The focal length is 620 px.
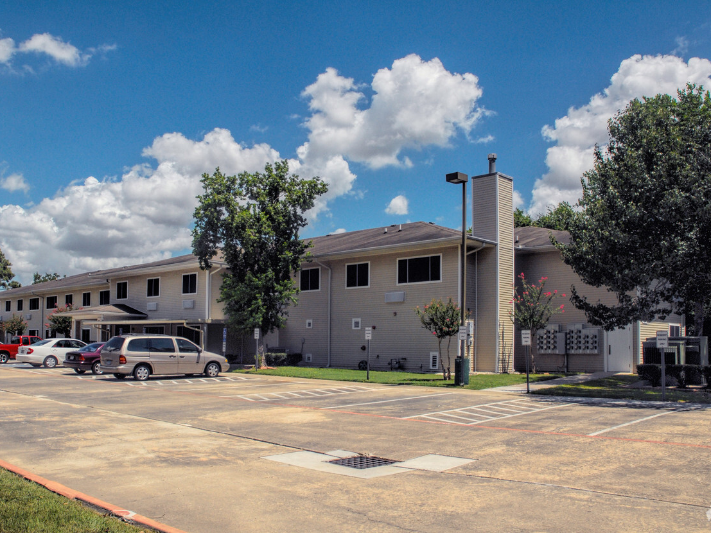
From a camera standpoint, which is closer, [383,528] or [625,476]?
[383,528]

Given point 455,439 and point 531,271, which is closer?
point 455,439

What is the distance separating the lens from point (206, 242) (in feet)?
96.8

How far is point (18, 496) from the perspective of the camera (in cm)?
615

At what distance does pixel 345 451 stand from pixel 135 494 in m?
3.51

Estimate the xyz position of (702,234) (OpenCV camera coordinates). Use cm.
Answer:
(1023, -95, 1841)

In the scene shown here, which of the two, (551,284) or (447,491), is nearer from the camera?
(447,491)

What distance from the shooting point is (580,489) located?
710 centimetres

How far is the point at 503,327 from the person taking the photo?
27506 millimetres

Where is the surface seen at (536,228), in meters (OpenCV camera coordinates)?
(10.08, -2.09, 34.55)

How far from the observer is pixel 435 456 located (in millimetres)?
9150

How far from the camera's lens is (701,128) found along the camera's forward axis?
19.4 meters

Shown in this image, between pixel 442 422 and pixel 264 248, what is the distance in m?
18.3

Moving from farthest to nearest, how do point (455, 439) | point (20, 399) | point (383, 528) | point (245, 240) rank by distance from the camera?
1. point (245, 240)
2. point (20, 399)
3. point (455, 439)
4. point (383, 528)

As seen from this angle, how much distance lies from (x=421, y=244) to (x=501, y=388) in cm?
866

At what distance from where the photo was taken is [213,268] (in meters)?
34.0

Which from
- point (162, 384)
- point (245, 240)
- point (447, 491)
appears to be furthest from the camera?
point (245, 240)

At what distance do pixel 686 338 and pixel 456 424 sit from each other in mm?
14495

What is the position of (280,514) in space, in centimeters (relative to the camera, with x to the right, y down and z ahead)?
(-74, 245, 607)

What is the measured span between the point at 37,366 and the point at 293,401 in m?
22.2

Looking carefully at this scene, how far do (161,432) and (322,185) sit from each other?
67.1 feet

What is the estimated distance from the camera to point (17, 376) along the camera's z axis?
986 inches

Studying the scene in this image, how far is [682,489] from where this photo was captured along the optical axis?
7.08 meters
